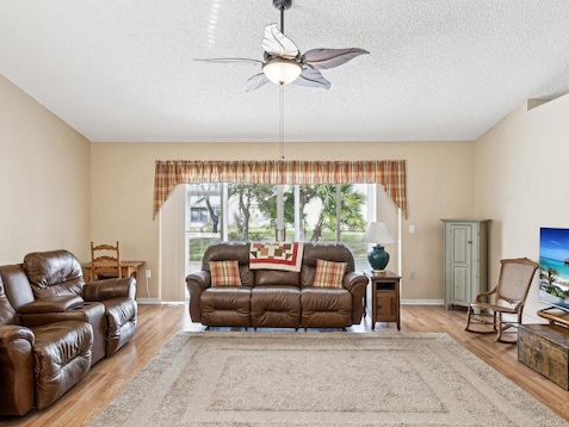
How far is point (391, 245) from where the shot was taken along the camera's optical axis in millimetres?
5971

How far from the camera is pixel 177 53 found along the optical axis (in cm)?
368

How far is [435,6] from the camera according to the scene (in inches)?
119

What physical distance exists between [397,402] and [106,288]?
119 inches

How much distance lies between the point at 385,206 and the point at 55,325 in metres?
4.52

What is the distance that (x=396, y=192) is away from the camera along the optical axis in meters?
5.90

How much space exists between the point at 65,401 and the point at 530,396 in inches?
130

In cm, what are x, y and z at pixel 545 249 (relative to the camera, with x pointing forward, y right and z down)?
(388, 257, 36)

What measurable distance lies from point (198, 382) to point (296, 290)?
5.66ft

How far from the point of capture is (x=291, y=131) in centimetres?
561

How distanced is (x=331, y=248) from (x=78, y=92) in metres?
3.48

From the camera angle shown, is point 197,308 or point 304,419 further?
point 197,308

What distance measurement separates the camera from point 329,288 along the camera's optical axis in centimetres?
470

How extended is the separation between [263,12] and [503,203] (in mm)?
3870

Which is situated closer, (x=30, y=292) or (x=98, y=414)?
(x=98, y=414)

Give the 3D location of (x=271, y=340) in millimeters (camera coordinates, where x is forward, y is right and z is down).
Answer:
(4074, -138, 1321)

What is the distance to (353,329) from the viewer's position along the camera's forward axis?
4.58m

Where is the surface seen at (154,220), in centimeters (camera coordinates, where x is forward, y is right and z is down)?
(595, -196, 10)

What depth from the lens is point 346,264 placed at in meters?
4.96

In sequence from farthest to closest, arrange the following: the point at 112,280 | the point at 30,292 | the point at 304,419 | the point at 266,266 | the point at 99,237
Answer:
the point at 99,237 > the point at 266,266 > the point at 112,280 > the point at 30,292 > the point at 304,419

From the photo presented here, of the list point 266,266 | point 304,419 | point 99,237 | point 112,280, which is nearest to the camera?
point 304,419

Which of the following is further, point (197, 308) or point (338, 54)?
point (197, 308)

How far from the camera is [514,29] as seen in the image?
3.30 meters
